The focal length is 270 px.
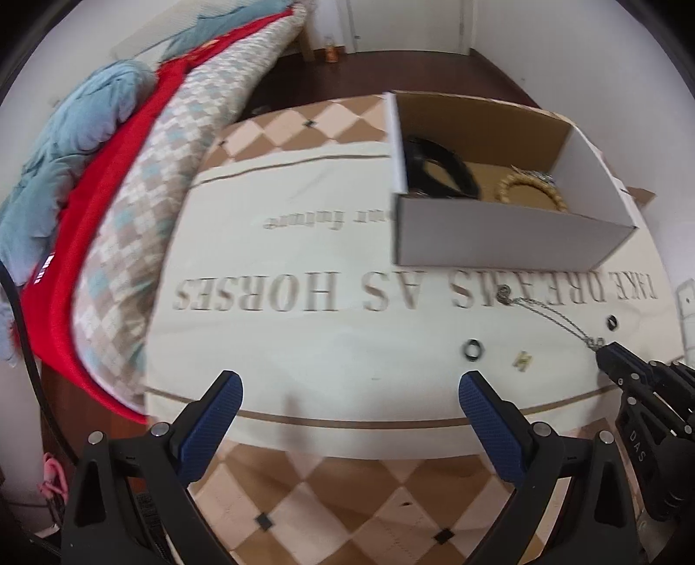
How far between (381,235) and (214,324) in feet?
0.474

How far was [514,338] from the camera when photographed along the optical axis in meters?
0.154

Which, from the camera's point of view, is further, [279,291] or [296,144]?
[296,144]

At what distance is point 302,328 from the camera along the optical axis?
6.94 inches

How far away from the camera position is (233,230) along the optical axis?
218 mm

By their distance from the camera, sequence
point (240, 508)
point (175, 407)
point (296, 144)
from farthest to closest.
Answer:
point (296, 144)
point (175, 407)
point (240, 508)

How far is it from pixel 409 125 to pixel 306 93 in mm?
1349

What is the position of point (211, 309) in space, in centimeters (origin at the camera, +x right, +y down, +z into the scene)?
(-10.9, 1.2, 19.0)

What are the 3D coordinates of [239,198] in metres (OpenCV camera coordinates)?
(-0.107, -0.093, 0.232)

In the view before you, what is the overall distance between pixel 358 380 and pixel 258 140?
28.5 centimetres

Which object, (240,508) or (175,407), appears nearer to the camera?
(240,508)

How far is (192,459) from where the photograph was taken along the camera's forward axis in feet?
0.201

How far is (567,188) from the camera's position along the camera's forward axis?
0.576 feet

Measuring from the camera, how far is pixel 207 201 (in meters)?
0.240

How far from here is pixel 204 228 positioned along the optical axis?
0.738 feet

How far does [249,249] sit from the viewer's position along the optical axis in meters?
0.207

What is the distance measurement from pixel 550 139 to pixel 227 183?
1.082ft
